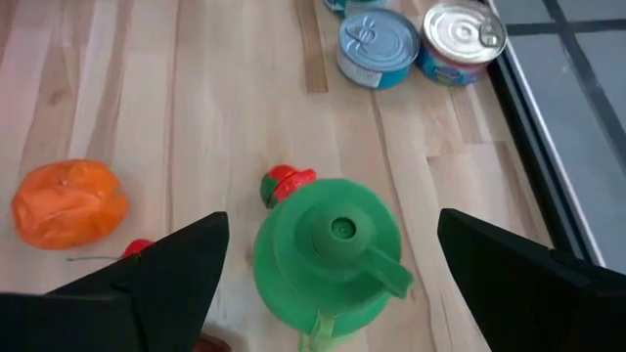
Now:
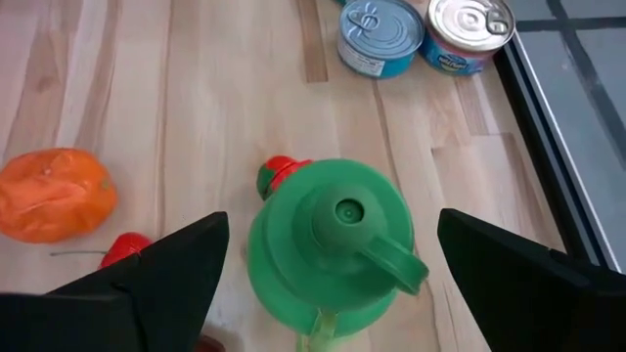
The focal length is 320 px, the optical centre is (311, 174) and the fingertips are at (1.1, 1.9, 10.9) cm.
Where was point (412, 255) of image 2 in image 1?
[399, 265]
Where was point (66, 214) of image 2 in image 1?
[81, 222]
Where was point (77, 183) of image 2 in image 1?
[92, 193]
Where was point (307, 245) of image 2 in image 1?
[309, 257]
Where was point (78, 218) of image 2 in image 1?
[92, 226]
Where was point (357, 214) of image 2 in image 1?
[350, 231]
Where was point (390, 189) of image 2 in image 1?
[380, 205]
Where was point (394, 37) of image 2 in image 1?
[391, 50]
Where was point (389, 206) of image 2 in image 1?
[379, 222]
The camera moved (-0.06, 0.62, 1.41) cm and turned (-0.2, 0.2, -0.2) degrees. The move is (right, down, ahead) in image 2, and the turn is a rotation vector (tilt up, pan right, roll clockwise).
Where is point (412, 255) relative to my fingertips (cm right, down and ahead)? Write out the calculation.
In image 1: (399, 265)
Lens distortion: small
Without the rotation = (399, 265) rotated by (0.2, -0.2, 0.2) degrees = (397, 264)
Disparity in x = 397 - 412 = -15 px
Pixels from centre = 397 - 311 = 86 px
Depth = (focal length * move right - pixels from centre * move ahead) / disparity = (320 * (-0.06) - 86 * 1.41) / (-15) = (-19.2 - 121.26) / (-15) = -140.46 / (-15) = 9.4 cm
Right of the camera = (x - centre x) * depth / focal length = (412 - 311) * 9.4 / 320 = 3.0 cm
Down from the camera = (y - centre y) * depth / focal length = (255 - 174) * 9.4 / 320 = 2.4 cm
Offset = (right, down, depth) - fingertips = (3.0, 2.4, 9.4) - (1.1, 1.9, 10.9) = (1.9, 0.5, -1.5) cm
Between the fingers? yes
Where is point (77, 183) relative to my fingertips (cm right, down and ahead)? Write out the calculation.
In image 1: (92, 193)
Lens distortion: small
Without the rotation = (92, 193) rotated by (0.2, -0.2, 0.2) degrees = (90, 191)
Disparity in x = 90 - 77 = 13 px
Pixels from centre = 90 - 311 = -221 px
Depth = (focal length * move right - pixels from centre * move ahead) / disparity = (320 * (-0.06) - (-221) * 1.41) / 13 = (-19.2 - (-311.61)) / 13 = 292.41 / 13 = 22.5 cm
Right of the camera ≈ -16.7 cm
Down from the camera ≈ 0.7 cm
Offset = (right, down, depth) - fingertips = (-16.7, 0.7, 22.5) - (1.1, 1.9, 10.9) = (-17.8, -1.2, 11.6) cm
Between the fingers? no
